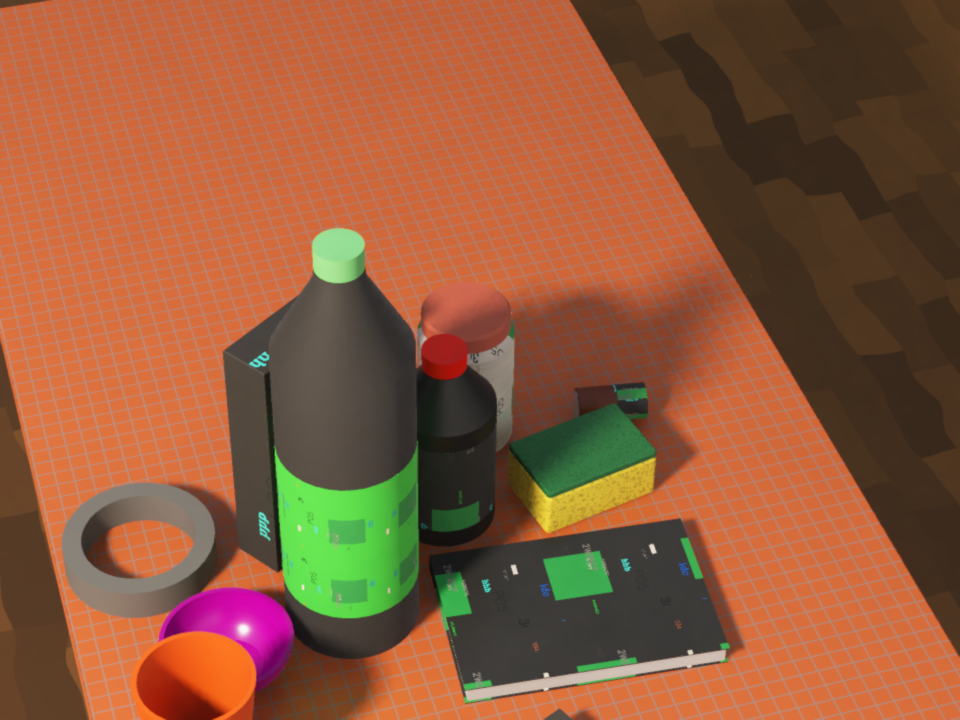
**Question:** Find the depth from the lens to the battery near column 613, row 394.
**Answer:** 1.69 m.

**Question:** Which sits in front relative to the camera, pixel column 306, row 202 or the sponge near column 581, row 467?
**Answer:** The sponge near column 581, row 467.

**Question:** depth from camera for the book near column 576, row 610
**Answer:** 1.55 m.

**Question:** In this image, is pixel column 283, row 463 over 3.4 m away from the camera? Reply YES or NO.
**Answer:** NO.

